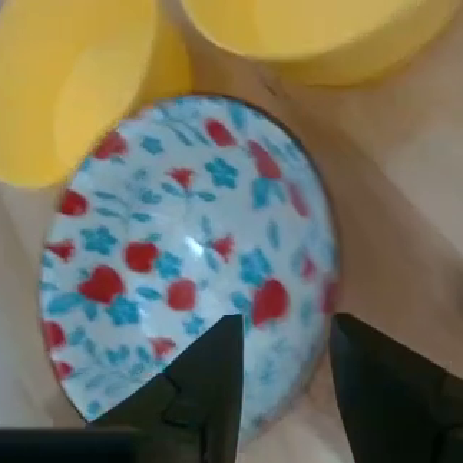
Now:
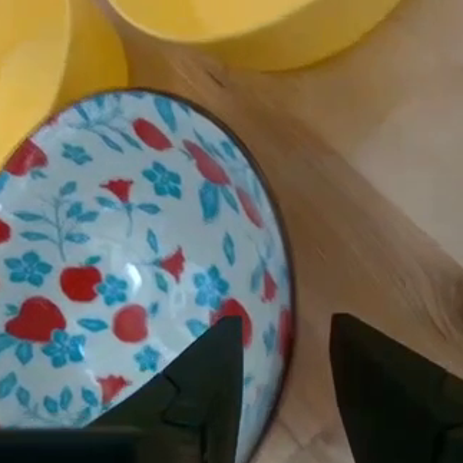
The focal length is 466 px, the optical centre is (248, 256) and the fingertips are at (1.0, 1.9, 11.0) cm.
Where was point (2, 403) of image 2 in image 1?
[73, 349]
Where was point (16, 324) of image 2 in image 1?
[86, 286]
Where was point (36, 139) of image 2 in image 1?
[121, 131]
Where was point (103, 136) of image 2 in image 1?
[178, 132]
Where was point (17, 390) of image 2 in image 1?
[85, 341]
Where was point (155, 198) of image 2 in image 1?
[212, 187]
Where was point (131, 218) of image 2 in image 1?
[189, 203]
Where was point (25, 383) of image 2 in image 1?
[91, 336]
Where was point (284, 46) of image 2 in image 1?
[339, 66]
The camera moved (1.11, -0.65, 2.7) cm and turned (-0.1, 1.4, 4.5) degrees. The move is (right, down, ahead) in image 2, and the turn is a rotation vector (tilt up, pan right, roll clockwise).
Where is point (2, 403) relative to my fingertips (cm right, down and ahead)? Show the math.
Same point in image 1: (73, 349)
Lens distortion: small
Without the rotation = (73, 349) rotated by (0.1, -1.4, -4.5) degrees = (68, 363)
Disparity in x = 68 − 2 = 66 px
Pixels from centre = 68 − 248 = -180 px
Depth = (focal length × move right − pixels from centre × move ahead) / disparity = (466 × 1.11 − (-180) × 2.7) / 66 = (517.26 − (-486)) / 66 = 1003.26 / 66 = 15.2 cm
Right of the camera = (x − centre x) × depth / focal length = (2 − 248) × 15.2 / 466 = -8.0 cm
Down from the camera = (y − centre y) × depth / focal length = (403 − 256) × 15.2 / 466 = 4.8 cm
From the fingertips = (right, down, depth) − fingertips = (-8.0, 4.8, 15.2) − (1.0, 1.9, 11.0) = (-9.0, 2.9, 4.2) cm
Between the fingers? no
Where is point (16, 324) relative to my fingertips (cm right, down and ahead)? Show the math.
Same point in image 1: (86, 286)
Lens distortion: small
Without the rotation = (86, 286) rotated by (0.1, -1.4, -4.5) degrees = (76, 299)
Disparity in x = 76 − 16 = 60 px
Pixels from centre = 76 − 248 = -172 px
Depth = (focal length × move right − pixels from centre × move ahead) / disparity = (466 × 1.11 − (-172) × 2.7) / 60 = (517.26 − (-464.4)) / 60 = 981.66 / 60 = 16.4 cm
Right of the camera = (x − centre x) × depth / focal length = (16 − 248) × 16.4 / 466 = -8.2 cm
Down from the camera = (y − centre y) × depth / focal length = (324 − 256) × 16.4 / 466 = 2.4 cm
From the fingertips = (right, down, depth) − fingertips = (-8.2, 2.4, 16.4) − (1.0, 1.9, 11.0) = (-9.2, 0.5, 5.4) cm
Between the fingers? no
